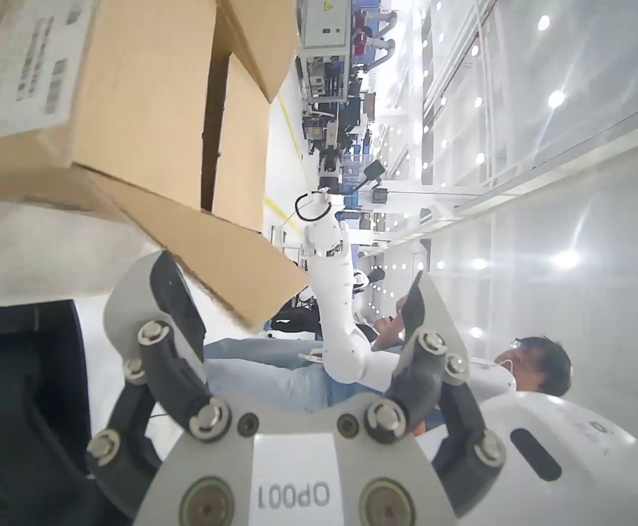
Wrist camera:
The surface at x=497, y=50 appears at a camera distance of 3.8 m.
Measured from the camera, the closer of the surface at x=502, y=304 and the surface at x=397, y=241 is the surface at x=502, y=304.
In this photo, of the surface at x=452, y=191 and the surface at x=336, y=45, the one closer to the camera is the surface at x=336, y=45.
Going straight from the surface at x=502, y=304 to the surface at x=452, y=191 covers 2.7 m.
